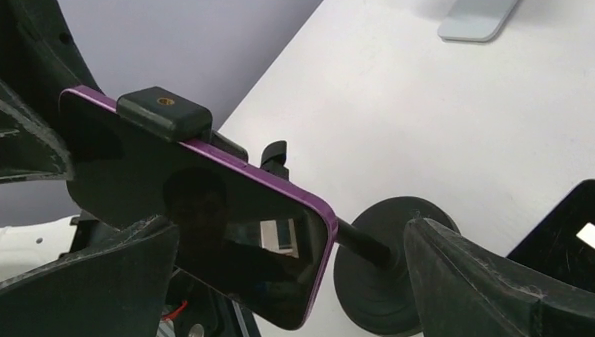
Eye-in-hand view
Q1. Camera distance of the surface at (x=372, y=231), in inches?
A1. 14.4

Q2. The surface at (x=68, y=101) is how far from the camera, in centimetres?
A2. 18.5

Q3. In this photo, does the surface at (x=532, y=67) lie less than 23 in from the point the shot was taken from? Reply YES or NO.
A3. YES

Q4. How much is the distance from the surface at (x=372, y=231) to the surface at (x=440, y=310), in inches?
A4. 10.0

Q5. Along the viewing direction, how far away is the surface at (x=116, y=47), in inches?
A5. 25.2

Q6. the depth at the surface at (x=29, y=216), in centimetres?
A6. 72.1

